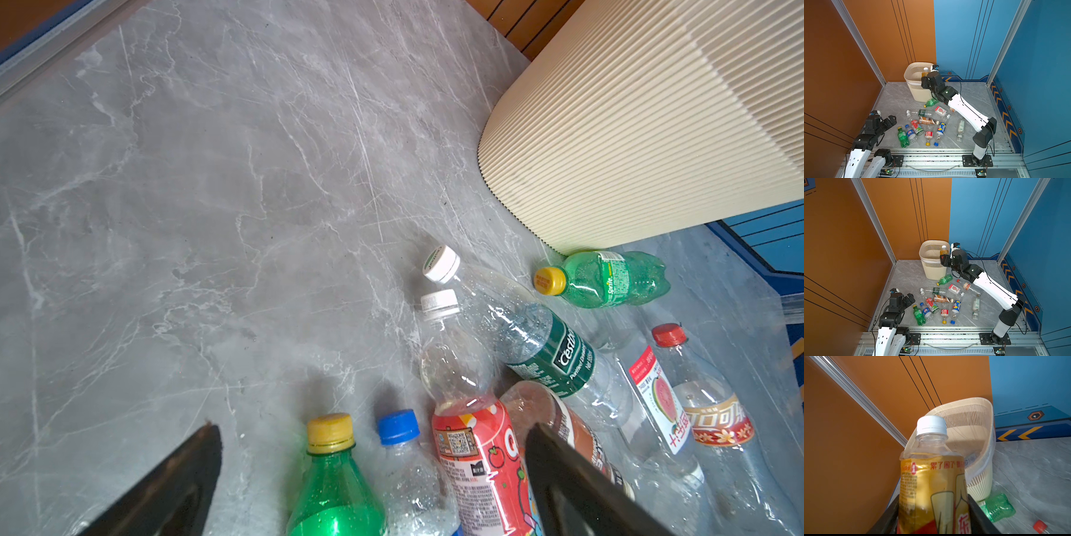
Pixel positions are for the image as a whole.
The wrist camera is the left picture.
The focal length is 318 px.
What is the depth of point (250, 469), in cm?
21.6
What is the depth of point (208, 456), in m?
0.088
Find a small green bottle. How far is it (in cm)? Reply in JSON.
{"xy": [608, 278], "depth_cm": 34.9}
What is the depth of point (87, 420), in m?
0.190
